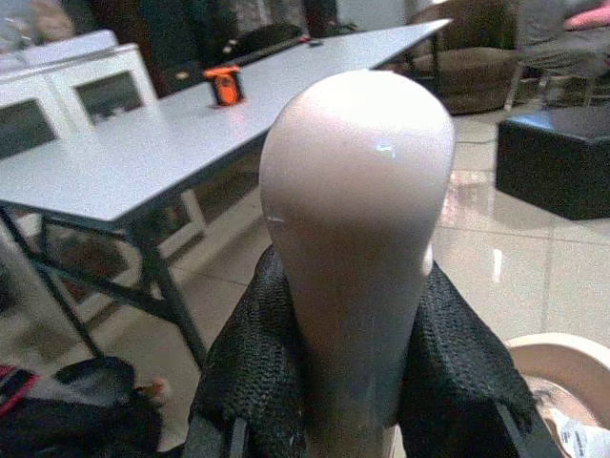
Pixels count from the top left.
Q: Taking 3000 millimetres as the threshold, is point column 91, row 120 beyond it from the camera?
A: No
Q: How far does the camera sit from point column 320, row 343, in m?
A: 0.061
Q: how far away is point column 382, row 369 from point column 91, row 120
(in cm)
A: 155.6
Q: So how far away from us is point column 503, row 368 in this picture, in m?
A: 0.058
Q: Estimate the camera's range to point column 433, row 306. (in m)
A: 0.066
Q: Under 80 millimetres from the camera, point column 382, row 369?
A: Yes
